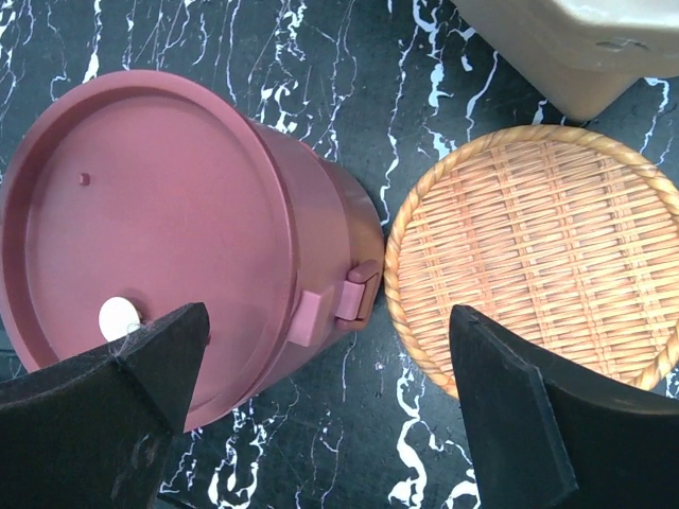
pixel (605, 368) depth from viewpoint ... 0.26 meters
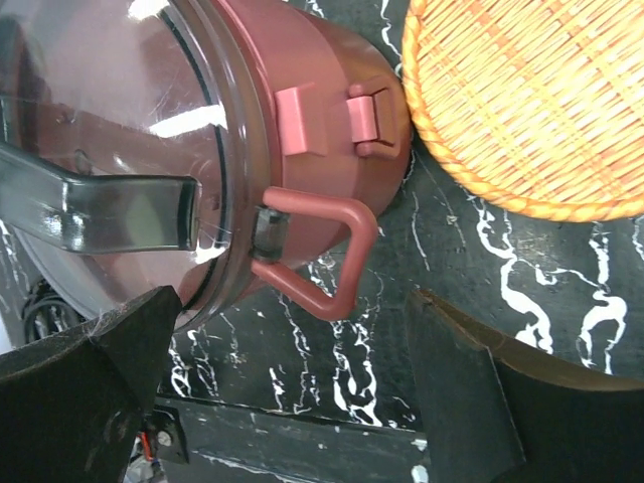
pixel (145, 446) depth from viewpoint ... 0.52 meters
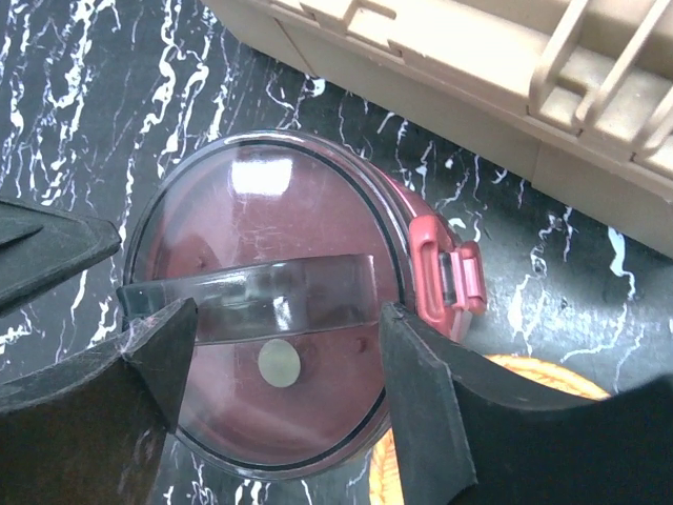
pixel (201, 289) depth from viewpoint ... 0.15 meters
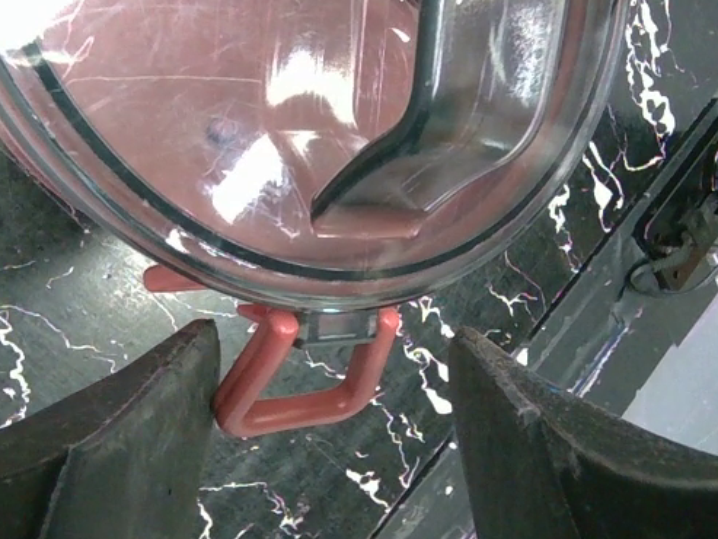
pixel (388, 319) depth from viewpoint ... 0.14 meters
